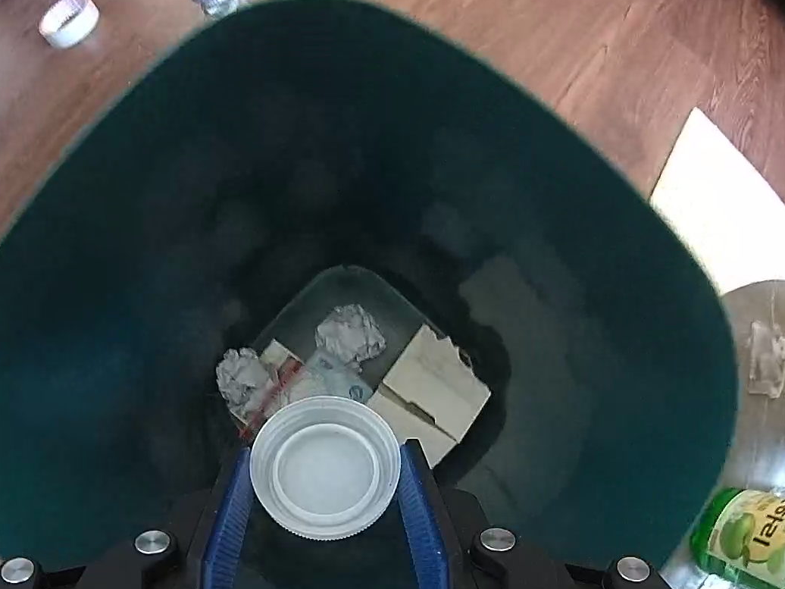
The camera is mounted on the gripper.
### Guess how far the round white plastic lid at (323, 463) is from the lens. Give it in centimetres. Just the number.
12.3

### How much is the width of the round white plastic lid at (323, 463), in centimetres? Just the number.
4.1

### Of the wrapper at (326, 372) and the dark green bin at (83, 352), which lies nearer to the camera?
dark green bin

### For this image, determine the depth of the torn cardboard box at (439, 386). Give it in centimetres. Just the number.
34.1

